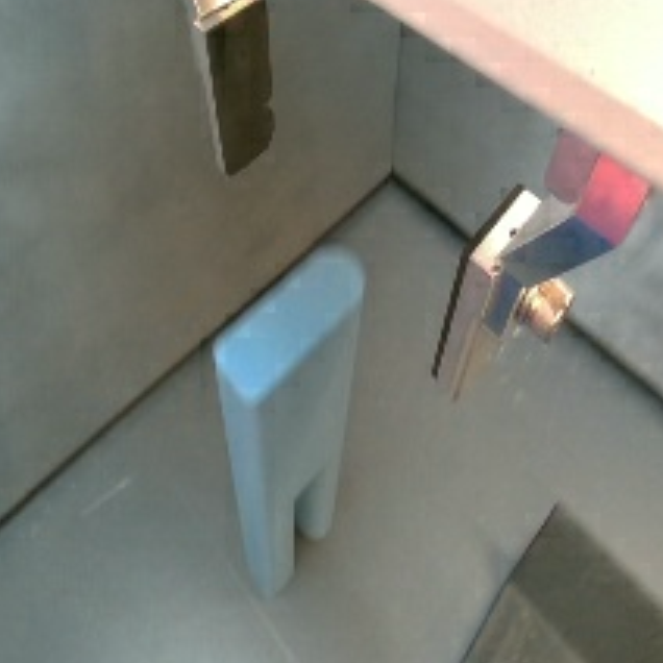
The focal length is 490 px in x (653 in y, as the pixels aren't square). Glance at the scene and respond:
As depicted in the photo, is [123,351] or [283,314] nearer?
[283,314]

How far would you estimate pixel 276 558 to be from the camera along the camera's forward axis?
22.4 centimetres

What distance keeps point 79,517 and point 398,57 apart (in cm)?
34.7

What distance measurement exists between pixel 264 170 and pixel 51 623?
0.784ft

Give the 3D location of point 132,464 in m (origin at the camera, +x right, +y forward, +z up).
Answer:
(-0.117, 0.283, -0.059)

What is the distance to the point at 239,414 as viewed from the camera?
0.14 m

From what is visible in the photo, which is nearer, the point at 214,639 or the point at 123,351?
the point at 214,639

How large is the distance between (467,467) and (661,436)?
13.1 centimetres

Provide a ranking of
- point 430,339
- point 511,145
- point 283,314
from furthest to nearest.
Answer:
point 511,145
point 430,339
point 283,314

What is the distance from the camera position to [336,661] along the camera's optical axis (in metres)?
0.24

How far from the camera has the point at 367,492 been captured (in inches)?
11.24

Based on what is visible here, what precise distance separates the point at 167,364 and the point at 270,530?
140mm

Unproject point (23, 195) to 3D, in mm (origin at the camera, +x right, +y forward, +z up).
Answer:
(-167, 257, 55)

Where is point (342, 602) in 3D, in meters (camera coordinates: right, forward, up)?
(0.006, 0.256, -0.107)

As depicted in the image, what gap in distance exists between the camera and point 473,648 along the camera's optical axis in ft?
0.80

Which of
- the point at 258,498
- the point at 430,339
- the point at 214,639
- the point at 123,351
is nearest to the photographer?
the point at 258,498

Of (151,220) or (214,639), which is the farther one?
(151,220)

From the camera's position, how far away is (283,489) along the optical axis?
186 mm

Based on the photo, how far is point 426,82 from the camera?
15.63 inches

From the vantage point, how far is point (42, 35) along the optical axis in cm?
25.9

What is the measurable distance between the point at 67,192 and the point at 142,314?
6.6 centimetres

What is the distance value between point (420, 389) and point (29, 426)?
23.3 cm

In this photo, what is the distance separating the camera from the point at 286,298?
15.3 centimetres
